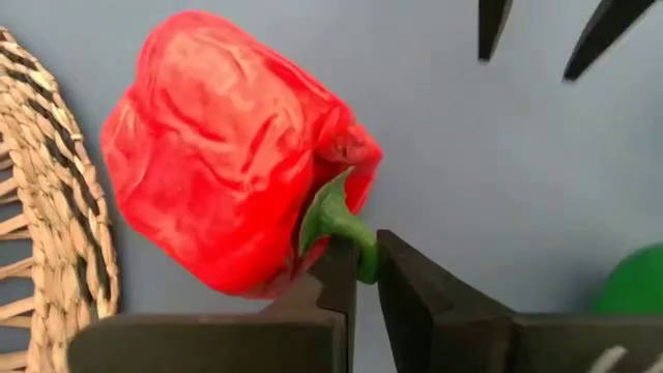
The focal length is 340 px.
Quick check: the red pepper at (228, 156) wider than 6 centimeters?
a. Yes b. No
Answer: a
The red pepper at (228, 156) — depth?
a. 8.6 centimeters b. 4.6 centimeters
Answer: a
